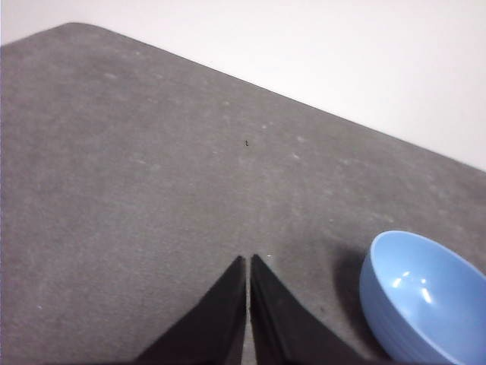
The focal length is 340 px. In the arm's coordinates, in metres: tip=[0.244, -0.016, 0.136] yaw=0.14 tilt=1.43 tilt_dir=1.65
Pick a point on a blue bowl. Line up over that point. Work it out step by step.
Blue bowl: at (422, 294)
Where the gripper would land: below the picture
Offset right in the picture ~ 0.206 m
Offset up in the picture ~ 0.135 m
Picture right, in the arm's axes = (cos(yaw), sin(yaw)) = (cos(0.14), sin(0.14)) = (0.990, 0.140)
Picture up, in the arm's axes = (-sin(yaw), cos(yaw)) = (-0.140, 0.990)
Move = offset right * picture right + offset up * picture up = 0.206 * (0.990, 0.140) + 0.135 * (-0.140, 0.990) = (0.185, 0.162) m
Goal = tip + move = (0.244, -0.016) + (0.185, 0.162) = (0.429, 0.146) m
Length of the move = sqrt(0.185**2 + 0.162**2) = 0.246 m
Lined up before moving (within 0.02 m)? 0.246 >= 0.02, so no
